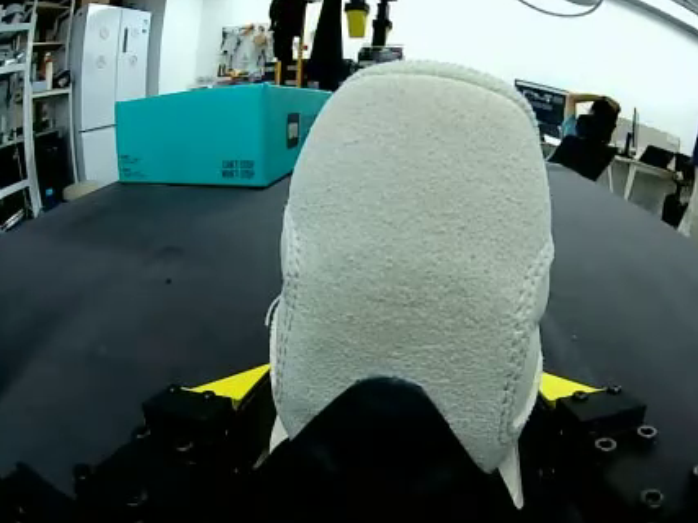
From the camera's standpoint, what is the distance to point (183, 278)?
0.754ft

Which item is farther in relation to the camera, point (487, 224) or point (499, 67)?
point (499, 67)

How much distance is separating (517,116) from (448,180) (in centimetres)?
2.4

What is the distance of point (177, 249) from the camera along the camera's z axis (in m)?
0.27

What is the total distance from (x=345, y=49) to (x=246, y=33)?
1.13 metres

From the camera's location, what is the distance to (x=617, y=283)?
23.1 centimetres

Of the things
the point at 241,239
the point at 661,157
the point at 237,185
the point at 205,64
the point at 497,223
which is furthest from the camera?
the point at 205,64

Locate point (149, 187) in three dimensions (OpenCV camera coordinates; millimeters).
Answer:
(-312, -108, 463)

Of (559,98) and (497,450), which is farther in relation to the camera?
(559,98)

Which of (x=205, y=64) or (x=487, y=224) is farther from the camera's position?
(x=205, y=64)

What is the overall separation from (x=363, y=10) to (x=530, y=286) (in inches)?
16.70

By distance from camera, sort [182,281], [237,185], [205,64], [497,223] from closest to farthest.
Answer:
[497,223] < [182,281] < [237,185] < [205,64]

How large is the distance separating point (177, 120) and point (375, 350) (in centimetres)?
49.4

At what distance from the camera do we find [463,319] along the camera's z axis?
0.214 ft

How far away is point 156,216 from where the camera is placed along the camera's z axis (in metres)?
0.35

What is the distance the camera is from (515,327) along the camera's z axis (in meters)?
0.06

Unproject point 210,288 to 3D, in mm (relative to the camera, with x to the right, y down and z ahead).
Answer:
(-95, 19, 221)

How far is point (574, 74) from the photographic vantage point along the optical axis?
234.1 cm

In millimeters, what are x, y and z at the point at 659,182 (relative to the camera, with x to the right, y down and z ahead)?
(3188, -786, 2428)

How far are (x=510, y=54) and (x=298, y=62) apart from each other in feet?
6.13

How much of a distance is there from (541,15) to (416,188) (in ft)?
11.46

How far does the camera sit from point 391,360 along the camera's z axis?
6.8 cm

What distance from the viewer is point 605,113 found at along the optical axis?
144.7 centimetres
